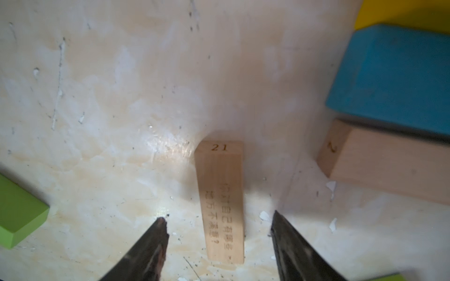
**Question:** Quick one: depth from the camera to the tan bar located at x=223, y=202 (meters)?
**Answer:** 0.089 meters

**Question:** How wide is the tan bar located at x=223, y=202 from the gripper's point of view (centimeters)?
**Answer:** 2.5 centimeters

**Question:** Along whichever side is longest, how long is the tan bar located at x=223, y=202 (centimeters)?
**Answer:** 7.8 centimeters

